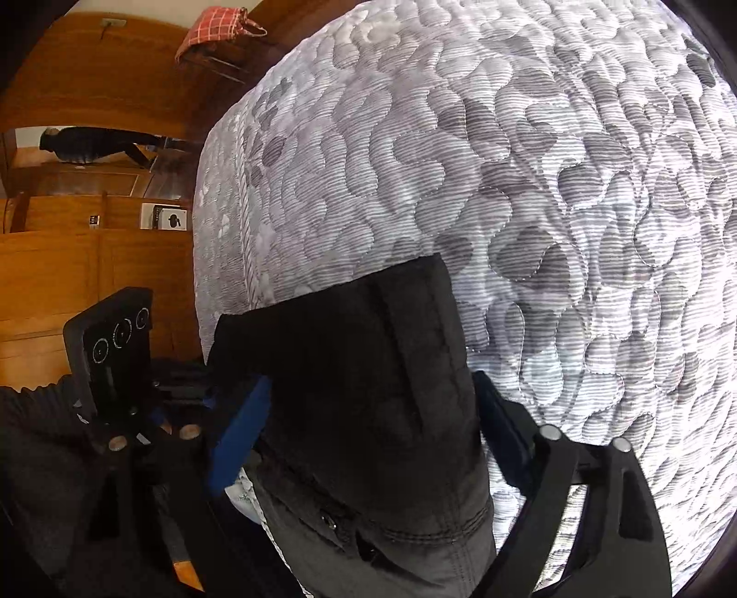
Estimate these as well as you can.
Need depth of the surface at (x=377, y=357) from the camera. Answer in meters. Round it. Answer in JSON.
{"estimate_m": 0.11}
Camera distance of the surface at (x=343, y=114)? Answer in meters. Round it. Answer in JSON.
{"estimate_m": 0.14}
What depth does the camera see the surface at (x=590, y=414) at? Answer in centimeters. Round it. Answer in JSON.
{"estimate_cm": 9}
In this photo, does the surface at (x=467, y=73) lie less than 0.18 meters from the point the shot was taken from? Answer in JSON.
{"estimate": true}
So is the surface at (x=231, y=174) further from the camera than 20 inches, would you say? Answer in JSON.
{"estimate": false}
